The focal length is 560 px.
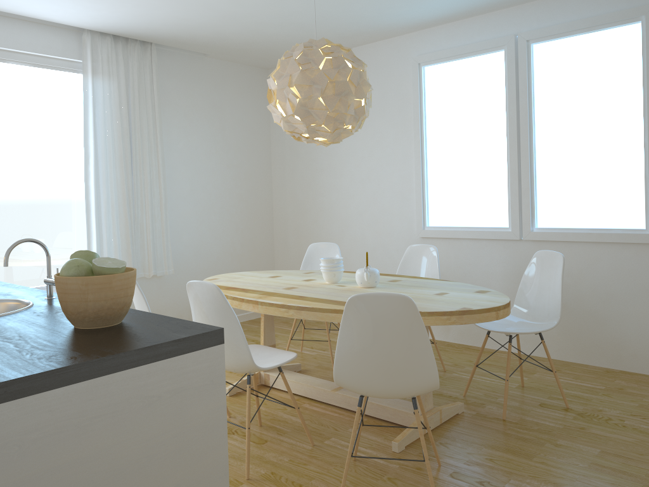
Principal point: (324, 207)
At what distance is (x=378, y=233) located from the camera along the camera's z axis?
5275mm

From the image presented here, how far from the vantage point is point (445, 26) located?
474 centimetres

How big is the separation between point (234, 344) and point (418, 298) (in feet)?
3.23

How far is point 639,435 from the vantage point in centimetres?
288

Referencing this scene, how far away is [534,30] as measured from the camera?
419 cm

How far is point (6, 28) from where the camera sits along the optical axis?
4206mm

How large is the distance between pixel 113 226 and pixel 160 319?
3433mm

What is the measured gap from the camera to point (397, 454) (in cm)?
275

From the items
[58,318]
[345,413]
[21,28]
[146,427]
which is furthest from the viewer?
[21,28]

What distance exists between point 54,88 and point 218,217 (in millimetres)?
1905

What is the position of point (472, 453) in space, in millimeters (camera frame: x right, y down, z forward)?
(722, 1198, 2737)

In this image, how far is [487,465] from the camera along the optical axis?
262 centimetres

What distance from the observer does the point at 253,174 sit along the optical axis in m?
6.02

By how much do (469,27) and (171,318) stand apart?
3.88m

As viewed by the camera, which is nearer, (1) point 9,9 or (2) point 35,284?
(1) point 9,9

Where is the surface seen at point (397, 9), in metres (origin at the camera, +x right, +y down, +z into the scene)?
(0.56, -1.53, 4.33)

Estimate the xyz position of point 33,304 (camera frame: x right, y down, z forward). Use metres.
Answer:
(-0.96, 0.31, 1.84)

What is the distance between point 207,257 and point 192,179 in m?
0.79

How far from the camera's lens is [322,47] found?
125 inches

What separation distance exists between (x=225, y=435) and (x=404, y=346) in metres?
0.95

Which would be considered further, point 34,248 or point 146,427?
point 34,248

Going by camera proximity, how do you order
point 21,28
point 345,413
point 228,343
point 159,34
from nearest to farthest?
point 228,343, point 345,413, point 21,28, point 159,34

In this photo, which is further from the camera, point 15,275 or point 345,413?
point 15,275
